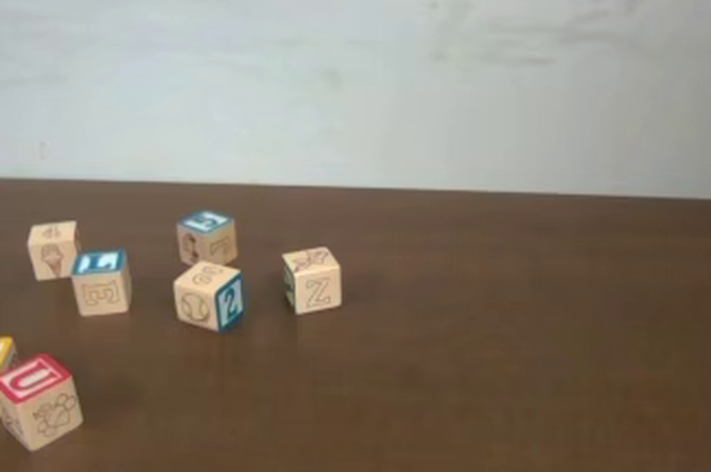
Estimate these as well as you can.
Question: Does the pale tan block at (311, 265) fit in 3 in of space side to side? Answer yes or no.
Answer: Yes

